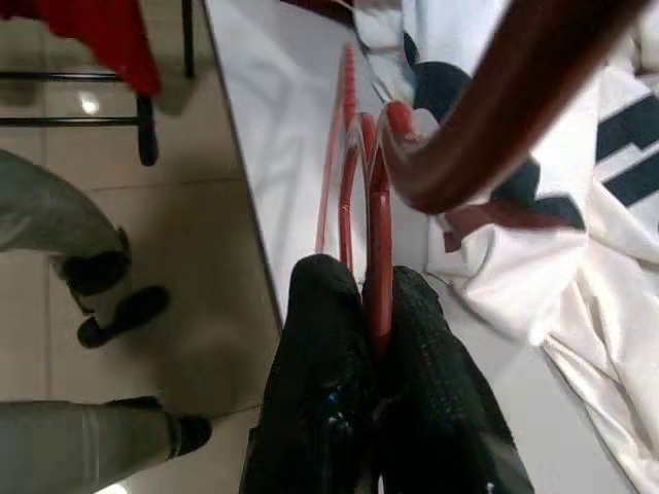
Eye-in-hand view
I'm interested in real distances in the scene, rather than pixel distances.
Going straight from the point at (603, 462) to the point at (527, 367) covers 6.1 centimetres.
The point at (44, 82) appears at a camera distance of 101.2 centimetres.
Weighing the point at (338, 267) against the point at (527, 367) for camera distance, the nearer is the point at (338, 267).
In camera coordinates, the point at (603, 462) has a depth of 22.4 centimetres.
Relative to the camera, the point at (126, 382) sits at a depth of 82.3 centimetres.
